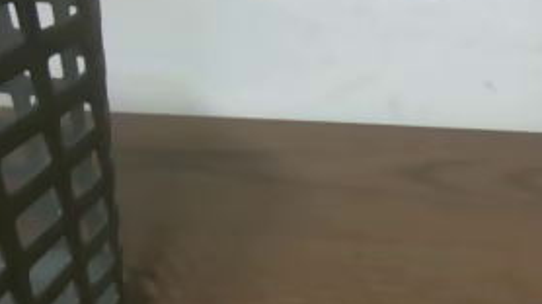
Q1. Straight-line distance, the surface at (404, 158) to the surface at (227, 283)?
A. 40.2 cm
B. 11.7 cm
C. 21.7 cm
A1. C

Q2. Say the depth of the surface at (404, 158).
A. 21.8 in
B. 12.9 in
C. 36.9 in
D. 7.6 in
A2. A

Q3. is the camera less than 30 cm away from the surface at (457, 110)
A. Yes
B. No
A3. B

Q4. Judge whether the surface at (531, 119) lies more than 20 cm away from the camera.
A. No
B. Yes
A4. B

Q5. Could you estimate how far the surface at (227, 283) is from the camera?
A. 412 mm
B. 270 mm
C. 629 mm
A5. A

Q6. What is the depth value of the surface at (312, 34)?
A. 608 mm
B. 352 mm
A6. A

